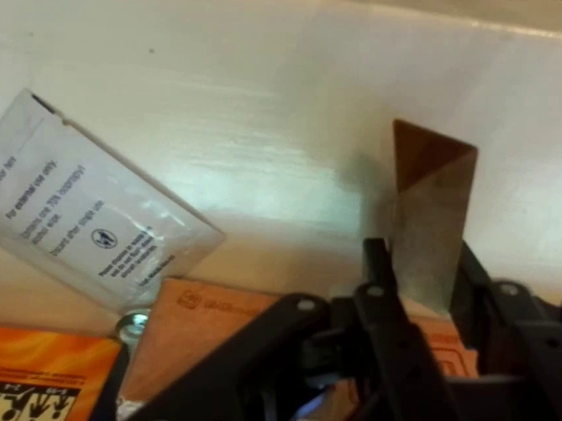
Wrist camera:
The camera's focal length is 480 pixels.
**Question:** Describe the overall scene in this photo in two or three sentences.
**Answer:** A black robotic gripper reaches in from the bottom of the view, around a brownish object with a triangular end, above a pale, shiny surface. A white printed packet lies on the left, and orange and brownish-orange items sit along the bottom edge.

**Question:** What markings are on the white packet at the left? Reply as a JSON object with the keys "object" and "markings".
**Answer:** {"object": "white packet", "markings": "dark printed text and a small round symbol"}

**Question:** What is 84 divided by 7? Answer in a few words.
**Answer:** Twelve

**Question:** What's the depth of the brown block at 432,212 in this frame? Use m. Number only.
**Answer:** 0.130

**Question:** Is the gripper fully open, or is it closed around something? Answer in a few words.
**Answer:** Closed around an object

